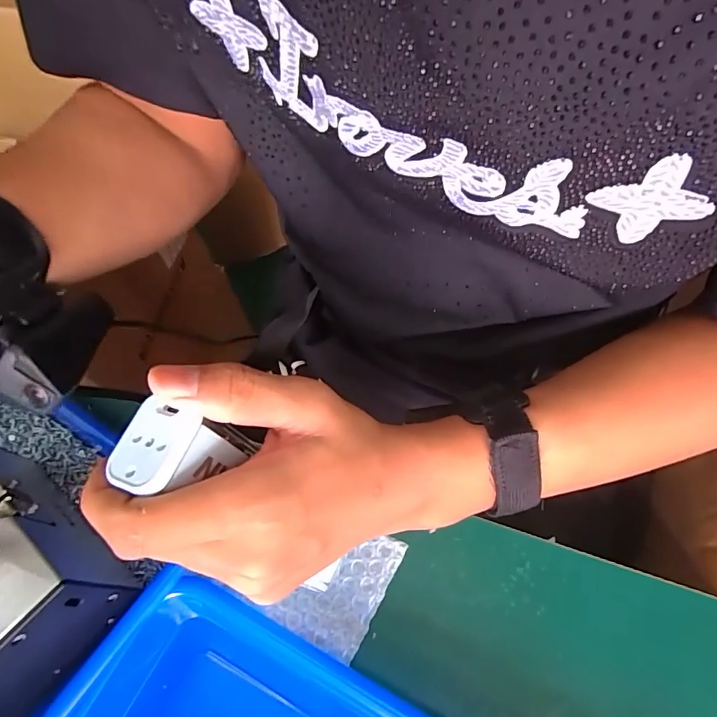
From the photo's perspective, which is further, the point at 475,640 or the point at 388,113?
the point at 475,640

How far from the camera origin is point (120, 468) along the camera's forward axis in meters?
0.177

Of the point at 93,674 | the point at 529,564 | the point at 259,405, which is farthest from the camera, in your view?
the point at 529,564

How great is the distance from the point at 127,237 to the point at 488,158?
197 mm

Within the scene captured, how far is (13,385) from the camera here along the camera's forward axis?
0.214 m

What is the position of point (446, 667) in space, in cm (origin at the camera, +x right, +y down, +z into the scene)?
(5.1, 17.7, 25.5)

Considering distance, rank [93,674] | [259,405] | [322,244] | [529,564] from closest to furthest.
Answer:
[259,405], [93,674], [529,564], [322,244]

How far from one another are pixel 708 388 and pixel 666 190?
0.113m

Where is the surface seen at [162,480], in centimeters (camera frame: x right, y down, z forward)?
(-6.9, 4.4, 16.9)

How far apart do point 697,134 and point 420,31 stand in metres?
0.091

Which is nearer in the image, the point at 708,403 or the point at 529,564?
the point at 708,403

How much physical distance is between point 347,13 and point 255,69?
3.40 inches

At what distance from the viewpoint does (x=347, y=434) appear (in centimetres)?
20.3

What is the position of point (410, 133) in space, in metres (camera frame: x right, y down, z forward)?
(0.021, -0.086, 0.199)

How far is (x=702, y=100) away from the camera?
14.7 centimetres

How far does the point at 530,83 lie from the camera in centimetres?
15.8

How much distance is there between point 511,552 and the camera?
285 millimetres

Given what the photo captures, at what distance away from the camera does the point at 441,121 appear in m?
0.183

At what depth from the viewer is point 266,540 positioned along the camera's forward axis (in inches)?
6.78

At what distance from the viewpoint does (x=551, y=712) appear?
241 mm

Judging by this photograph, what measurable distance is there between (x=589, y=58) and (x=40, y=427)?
37.1 centimetres

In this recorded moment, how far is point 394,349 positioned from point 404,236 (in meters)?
0.083

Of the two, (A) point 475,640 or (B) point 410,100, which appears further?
(A) point 475,640
